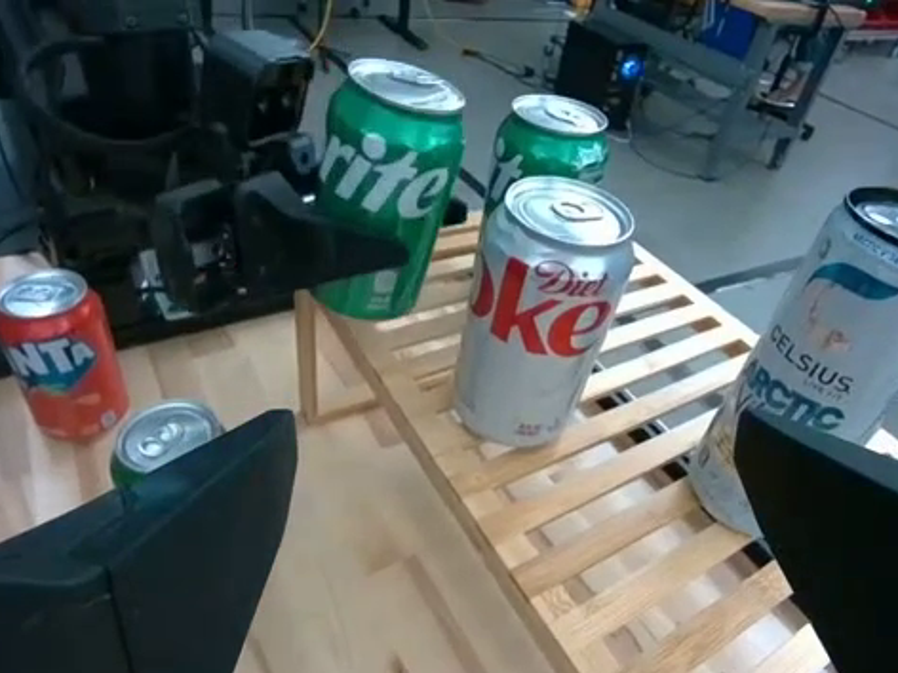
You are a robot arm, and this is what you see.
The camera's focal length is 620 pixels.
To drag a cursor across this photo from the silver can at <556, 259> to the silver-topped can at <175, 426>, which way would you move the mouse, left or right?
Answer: left
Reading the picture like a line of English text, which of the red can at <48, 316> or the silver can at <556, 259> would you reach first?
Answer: the red can
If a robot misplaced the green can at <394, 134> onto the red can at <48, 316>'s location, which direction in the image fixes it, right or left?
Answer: right
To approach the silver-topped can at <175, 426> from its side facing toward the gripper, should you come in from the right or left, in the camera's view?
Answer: right
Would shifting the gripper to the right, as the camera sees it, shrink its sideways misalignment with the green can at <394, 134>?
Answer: no
